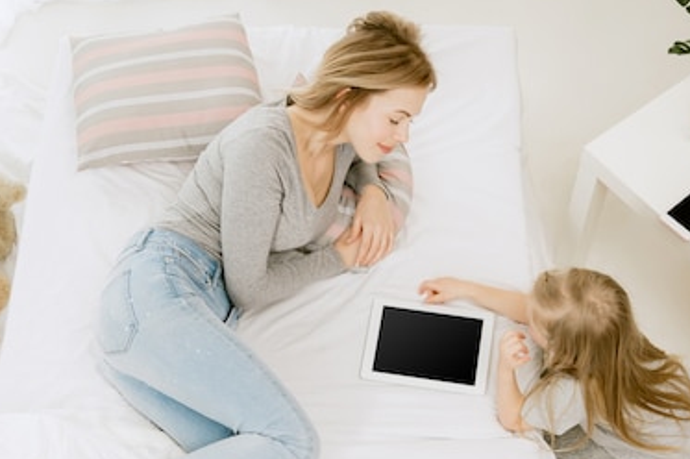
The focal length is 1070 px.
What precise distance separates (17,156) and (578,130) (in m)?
1.39

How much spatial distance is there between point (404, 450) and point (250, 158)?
1.81 feet

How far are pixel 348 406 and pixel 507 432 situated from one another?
0.90ft

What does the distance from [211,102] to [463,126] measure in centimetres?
52

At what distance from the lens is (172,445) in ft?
5.85

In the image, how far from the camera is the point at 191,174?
1942 mm

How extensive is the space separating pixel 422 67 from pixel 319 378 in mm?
562

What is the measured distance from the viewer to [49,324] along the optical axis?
1909mm

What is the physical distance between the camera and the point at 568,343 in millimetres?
1779

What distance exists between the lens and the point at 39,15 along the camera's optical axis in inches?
117

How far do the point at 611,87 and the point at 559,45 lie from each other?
19 cm

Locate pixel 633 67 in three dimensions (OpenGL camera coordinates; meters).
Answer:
(0.75, 0.42, -2.85)

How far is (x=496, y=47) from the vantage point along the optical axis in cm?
232

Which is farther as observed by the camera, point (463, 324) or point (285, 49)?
point (285, 49)

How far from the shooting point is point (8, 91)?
9.00ft

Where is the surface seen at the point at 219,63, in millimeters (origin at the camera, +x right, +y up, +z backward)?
(-250, 327, -2131)

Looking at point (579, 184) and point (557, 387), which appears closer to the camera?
point (557, 387)

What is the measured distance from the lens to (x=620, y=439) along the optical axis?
1.89 metres

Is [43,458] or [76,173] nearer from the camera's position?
[43,458]

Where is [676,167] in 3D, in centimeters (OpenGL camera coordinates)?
(65, 12, -213)

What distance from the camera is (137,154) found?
2.09m
